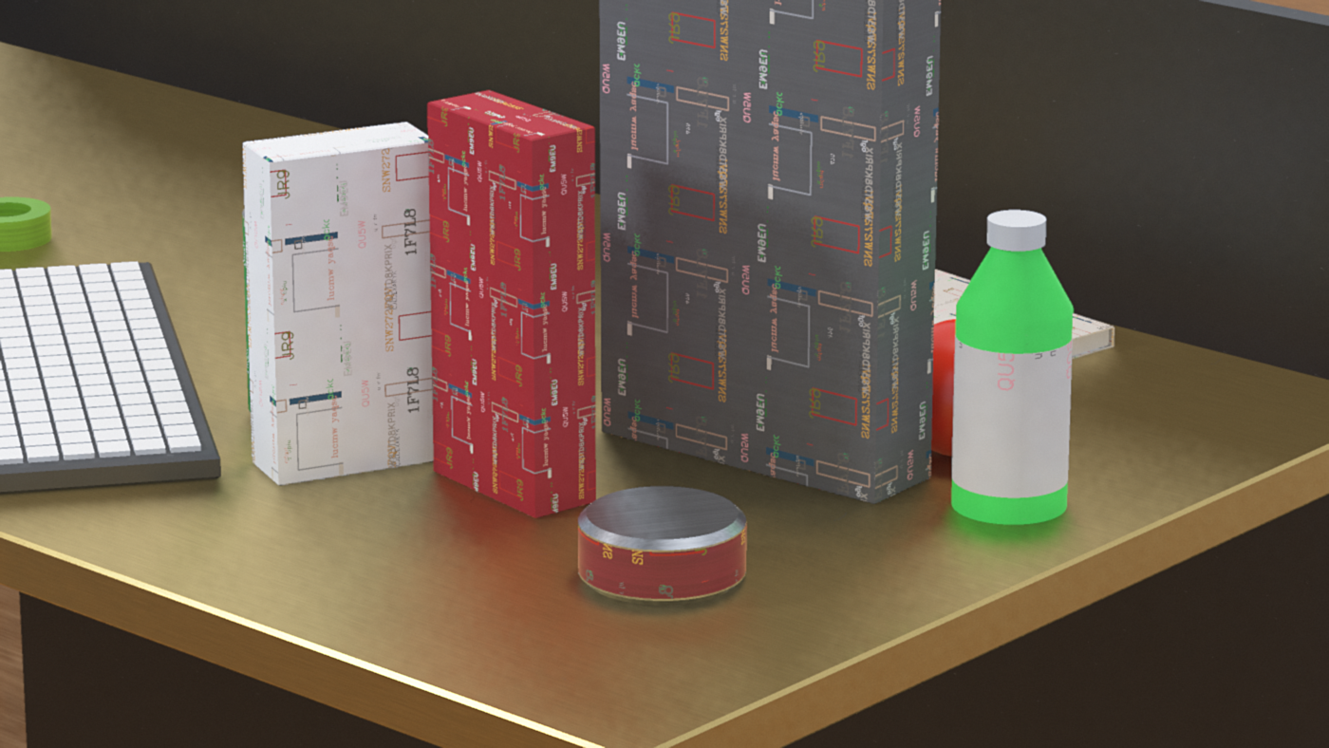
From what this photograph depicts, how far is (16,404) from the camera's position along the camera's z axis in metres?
2.486

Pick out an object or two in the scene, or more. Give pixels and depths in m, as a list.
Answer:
- bottle [1012,381]: 2.333 m
- can [662,545]: 2.237 m

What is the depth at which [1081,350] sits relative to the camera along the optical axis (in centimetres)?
262.3

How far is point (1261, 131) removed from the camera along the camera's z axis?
267.6 cm

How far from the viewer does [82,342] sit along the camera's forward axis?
2.590 metres

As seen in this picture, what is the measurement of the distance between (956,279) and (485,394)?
0.440 metres

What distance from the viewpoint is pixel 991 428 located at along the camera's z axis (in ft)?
7.691

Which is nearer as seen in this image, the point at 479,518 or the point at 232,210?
the point at 479,518

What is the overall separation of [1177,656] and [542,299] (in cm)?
65.4

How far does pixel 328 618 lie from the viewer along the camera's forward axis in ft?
7.326

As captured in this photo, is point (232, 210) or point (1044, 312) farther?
point (232, 210)

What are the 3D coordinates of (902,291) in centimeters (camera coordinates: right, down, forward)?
(12.5, -4.3, 236.6)

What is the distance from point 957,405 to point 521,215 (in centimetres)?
25.0

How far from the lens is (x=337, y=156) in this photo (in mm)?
2370

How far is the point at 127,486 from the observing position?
2412mm

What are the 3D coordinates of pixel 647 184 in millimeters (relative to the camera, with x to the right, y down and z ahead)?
(-9, -102, 2428)

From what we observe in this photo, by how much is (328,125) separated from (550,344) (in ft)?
2.983

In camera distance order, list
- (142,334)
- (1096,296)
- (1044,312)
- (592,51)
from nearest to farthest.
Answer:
1. (1044,312)
2. (142,334)
3. (1096,296)
4. (592,51)
